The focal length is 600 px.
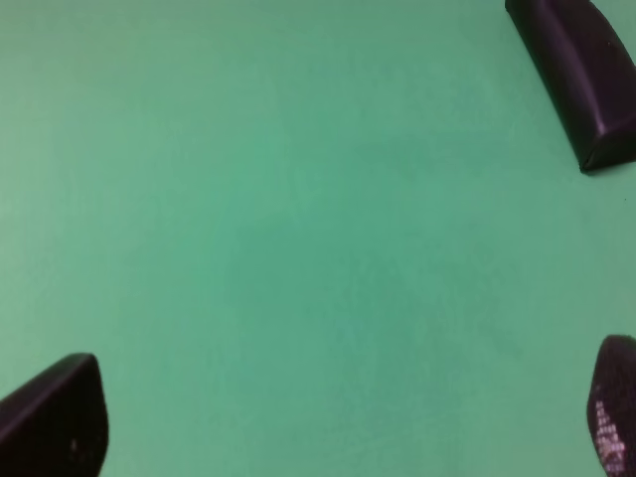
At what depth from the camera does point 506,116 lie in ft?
1.500

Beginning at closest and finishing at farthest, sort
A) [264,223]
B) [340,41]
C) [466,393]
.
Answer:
[466,393] → [264,223] → [340,41]

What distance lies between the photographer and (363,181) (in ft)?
1.410

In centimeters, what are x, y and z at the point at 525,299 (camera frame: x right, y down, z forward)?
(13.0, 4.0, 37.9)

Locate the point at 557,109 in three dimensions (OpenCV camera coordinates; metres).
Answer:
(0.180, -0.093, 0.455)

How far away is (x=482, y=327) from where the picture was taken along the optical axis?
1.215 feet

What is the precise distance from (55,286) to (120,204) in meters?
0.071

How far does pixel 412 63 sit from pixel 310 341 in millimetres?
250

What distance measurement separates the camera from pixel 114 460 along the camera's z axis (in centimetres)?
33.6

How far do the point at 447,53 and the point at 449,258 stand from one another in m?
0.192

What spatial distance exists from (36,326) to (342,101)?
0.268m

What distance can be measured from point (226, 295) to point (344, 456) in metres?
0.122

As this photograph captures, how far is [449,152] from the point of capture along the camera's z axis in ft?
1.448

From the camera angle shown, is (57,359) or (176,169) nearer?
(57,359)

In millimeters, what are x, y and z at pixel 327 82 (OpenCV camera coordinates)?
(8, -121, 480)

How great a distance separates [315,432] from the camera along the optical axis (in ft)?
1.117

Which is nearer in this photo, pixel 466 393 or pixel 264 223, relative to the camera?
pixel 466 393

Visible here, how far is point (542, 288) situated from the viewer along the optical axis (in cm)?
38.3

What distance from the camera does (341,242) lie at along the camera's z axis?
40.4 cm

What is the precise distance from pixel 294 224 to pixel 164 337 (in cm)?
11.3

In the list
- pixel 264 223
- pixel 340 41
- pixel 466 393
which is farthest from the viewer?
pixel 340 41

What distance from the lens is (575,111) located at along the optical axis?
43.2cm
